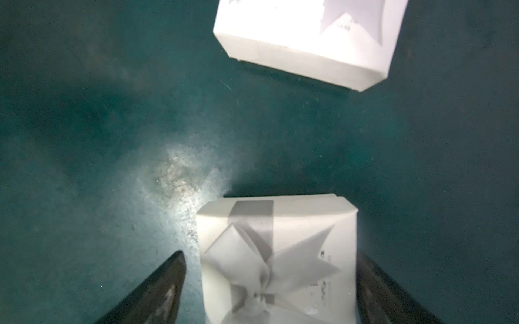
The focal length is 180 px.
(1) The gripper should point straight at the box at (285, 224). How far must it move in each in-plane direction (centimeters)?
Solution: right 0.8 cm; up 3.1 cm
